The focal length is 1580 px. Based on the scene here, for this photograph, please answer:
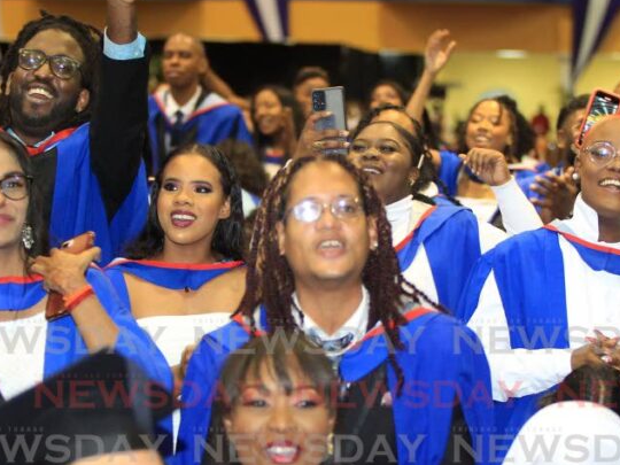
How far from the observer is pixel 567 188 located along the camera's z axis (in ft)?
21.0

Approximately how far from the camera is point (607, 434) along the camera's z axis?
3.76m

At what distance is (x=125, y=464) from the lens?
291cm

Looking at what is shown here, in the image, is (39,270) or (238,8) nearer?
(39,270)

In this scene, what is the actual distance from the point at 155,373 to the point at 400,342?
26.1 inches

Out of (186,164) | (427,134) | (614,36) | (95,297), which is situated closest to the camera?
(95,297)

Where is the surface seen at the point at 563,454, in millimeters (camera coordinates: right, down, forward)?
(595, 521, 3679)

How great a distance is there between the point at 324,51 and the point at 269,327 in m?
9.39

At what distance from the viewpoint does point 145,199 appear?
19.3 ft

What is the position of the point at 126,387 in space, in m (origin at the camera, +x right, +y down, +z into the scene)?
(-0.35, 0.30, 3.03)

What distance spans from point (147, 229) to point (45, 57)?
0.72m

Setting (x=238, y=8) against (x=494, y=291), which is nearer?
(x=494, y=291)

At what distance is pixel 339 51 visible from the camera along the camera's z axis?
13.6 m

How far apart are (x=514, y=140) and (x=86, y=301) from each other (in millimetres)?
4531

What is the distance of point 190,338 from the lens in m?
5.20

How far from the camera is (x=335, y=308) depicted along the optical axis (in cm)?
431

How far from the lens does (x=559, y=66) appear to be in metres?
28.4

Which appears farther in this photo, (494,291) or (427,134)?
(427,134)

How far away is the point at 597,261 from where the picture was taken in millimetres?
5130

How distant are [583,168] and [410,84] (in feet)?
35.5

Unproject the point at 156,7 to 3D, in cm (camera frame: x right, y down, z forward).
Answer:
(-275, -404, 2863)

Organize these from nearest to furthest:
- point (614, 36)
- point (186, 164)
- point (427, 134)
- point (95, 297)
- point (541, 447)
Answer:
point (541, 447) < point (95, 297) < point (186, 164) < point (427, 134) < point (614, 36)

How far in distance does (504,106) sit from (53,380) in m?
5.58
